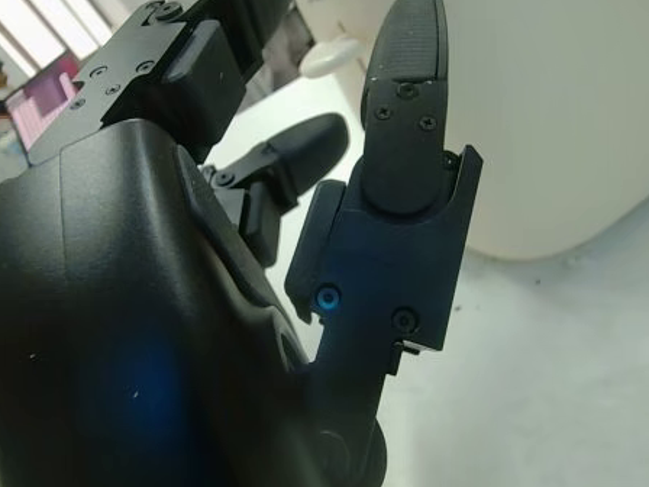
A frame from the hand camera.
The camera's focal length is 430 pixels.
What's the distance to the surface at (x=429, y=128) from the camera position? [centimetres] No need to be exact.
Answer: 8cm
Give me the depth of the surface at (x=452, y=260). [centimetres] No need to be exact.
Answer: 7cm
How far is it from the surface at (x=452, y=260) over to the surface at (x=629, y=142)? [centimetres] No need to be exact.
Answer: 15cm
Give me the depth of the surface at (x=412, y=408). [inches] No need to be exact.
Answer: 7in
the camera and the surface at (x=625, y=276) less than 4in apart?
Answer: no
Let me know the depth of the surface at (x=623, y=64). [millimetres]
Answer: 158mm
